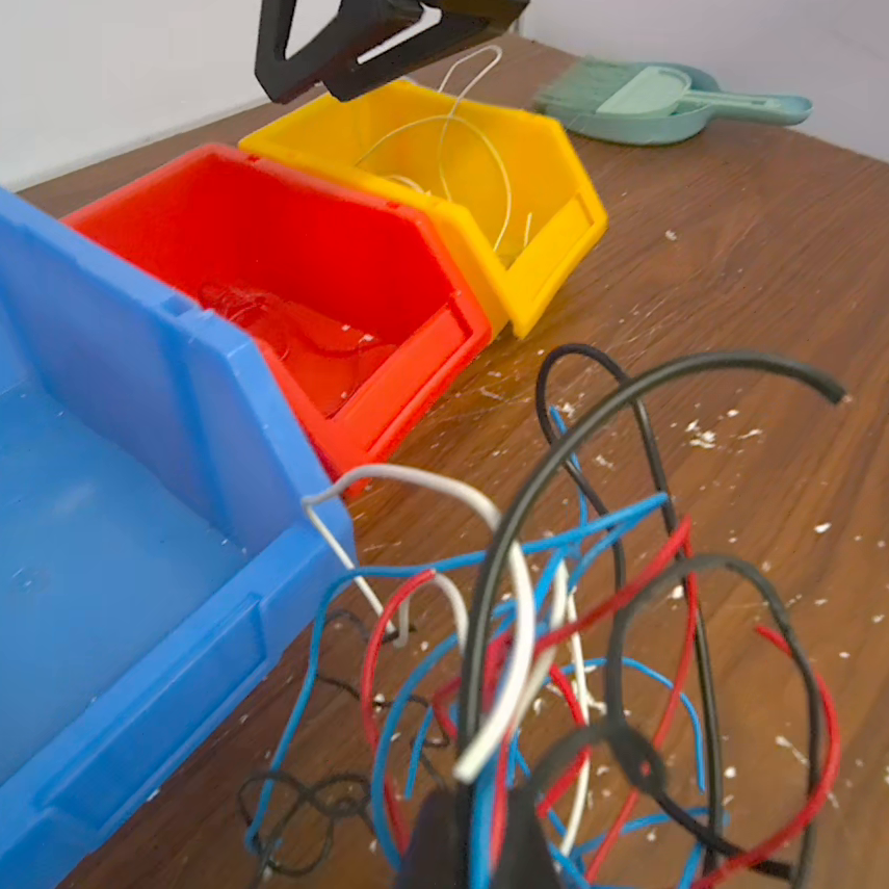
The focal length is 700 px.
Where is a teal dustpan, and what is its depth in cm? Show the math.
Location: (630, 103)
Edge pixels: (538, 98), (810, 111)
Span in pixels = sqrt((810 - 538)^2 + (111 - 98)^2) = 272 px
Physical span: about 21.7 cm
Depth = focal length * physical span / span in pixels = 700 * 21.7 / 272 = 55.8 cm
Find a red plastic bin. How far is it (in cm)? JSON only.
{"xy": [305, 259], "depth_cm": 39.4}
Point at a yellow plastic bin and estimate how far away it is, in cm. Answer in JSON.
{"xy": [388, 147], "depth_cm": 47.3}
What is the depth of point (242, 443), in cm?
24.0
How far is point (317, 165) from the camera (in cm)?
36.8
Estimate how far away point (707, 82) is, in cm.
59.5
